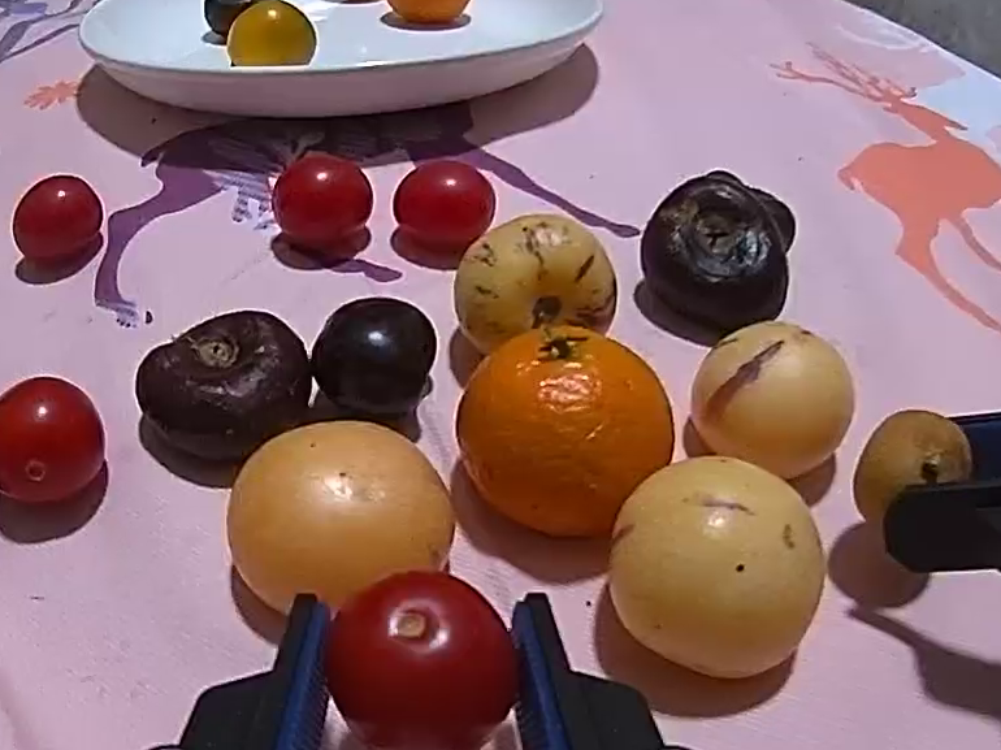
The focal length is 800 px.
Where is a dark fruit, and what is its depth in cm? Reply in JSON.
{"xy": [230, 385], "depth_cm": 17.9}
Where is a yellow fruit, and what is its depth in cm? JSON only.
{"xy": [273, 33], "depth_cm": 30.6}
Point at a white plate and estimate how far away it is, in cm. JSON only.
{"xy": [527, 16], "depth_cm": 38.8}
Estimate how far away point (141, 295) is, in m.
0.233
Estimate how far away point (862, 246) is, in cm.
25.5
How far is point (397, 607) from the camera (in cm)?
10.9
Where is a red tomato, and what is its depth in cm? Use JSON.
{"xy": [417, 655], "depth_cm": 10.4}
